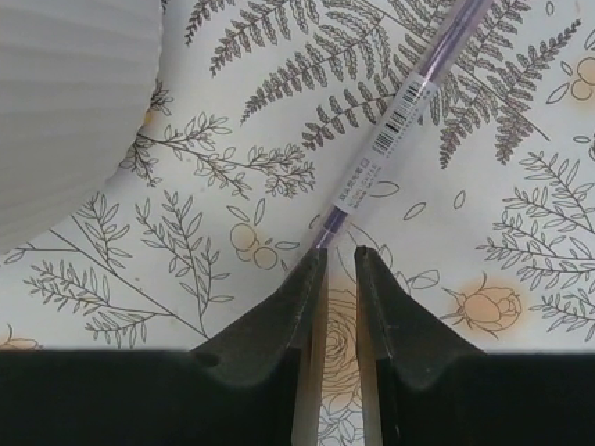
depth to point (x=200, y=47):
18 centimeters
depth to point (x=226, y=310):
20 centimeters
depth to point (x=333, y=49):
17 centimeters
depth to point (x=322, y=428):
20 centimeters
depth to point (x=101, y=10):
12 centimeters
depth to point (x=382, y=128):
17 centimeters
